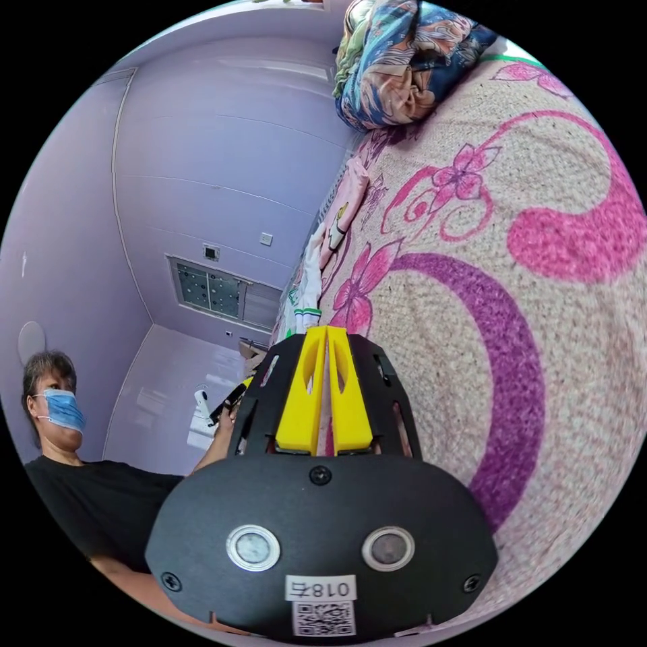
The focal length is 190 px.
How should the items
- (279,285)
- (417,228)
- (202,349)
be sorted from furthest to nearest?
(202,349)
(279,285)
(417,228)

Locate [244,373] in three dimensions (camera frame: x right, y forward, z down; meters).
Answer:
(-1.292, 2.833, 0.692)

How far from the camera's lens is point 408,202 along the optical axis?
0.140 metres

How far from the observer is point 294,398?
7.3 centimetres

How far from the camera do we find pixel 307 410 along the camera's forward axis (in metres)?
0.069

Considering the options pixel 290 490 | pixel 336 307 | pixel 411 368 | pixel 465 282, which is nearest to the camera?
pixel 290 490

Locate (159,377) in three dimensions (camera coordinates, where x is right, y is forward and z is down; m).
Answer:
(-2.624, 2.272, 0.750)

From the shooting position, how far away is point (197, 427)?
2.205 metres

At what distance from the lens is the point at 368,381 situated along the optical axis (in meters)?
0.080

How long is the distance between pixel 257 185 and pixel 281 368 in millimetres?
1552

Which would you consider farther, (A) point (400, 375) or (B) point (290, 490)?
(A) point (400, 375)

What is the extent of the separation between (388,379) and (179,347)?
360.4cm

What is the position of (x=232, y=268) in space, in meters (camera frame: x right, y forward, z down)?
(-0.938, 1.743, -0.618)

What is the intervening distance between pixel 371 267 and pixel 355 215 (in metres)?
0.193

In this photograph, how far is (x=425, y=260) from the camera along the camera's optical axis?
0.103m

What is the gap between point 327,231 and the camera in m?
0.429

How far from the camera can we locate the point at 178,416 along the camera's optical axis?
84.55 inches

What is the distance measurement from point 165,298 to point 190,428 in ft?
6.259

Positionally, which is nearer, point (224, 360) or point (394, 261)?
point (394, 261)

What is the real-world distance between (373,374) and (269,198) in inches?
61.18

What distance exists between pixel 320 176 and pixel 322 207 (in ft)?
0.919

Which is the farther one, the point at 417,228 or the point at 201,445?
the point at 201,445

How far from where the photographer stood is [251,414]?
68 mm
